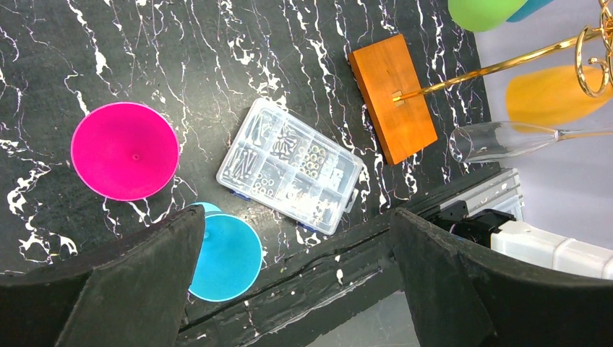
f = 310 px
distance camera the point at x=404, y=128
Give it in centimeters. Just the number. 57.4
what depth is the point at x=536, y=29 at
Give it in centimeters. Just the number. 60.4
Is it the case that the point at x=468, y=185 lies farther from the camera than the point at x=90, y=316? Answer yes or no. yes
